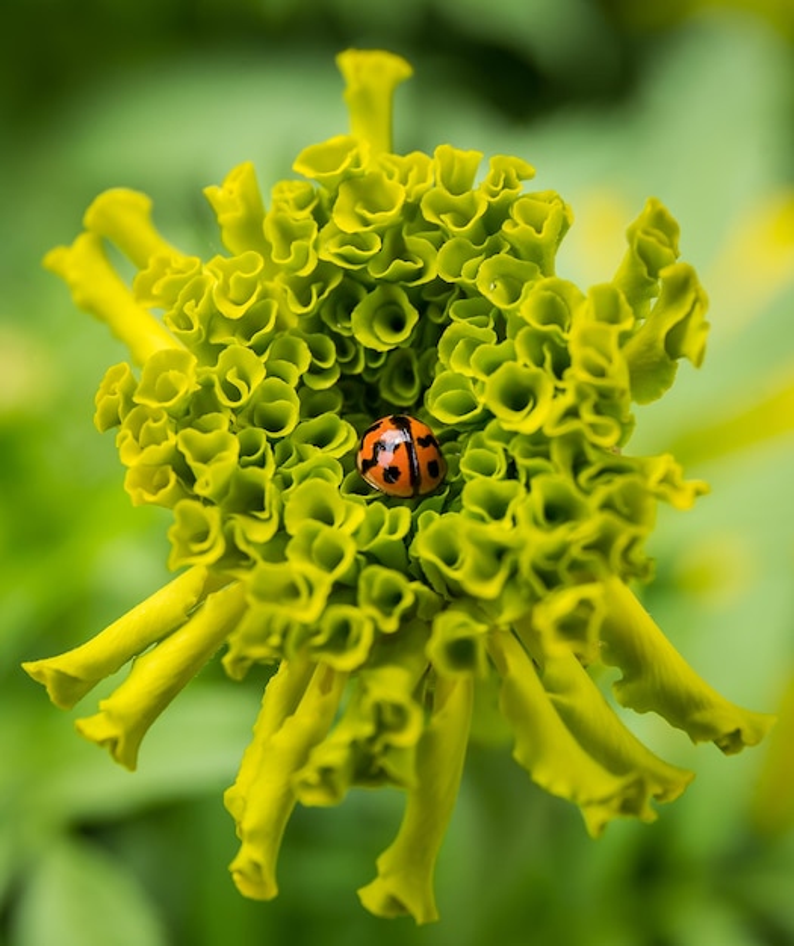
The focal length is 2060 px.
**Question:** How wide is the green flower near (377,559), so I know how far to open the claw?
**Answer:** The span of the green flower near (377,559) from edge to edge is 4.2 cm.

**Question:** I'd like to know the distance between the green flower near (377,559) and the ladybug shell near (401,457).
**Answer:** The 3D distance between the green flower near (377,559) and the ladybug shell near (401,457) comes to 0.6 cm.

